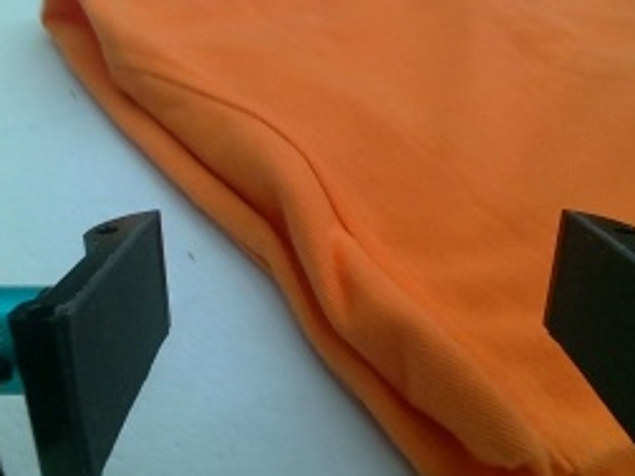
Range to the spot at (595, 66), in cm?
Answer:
28.0 centimetres
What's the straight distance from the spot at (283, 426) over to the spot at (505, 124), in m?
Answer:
0.160 metres
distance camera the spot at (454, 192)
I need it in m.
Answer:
0.193 metres
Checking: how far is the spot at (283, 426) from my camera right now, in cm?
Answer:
13.4 centimetres
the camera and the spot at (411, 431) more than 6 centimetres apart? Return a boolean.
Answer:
true
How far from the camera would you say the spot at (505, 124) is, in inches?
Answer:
9.1 inches
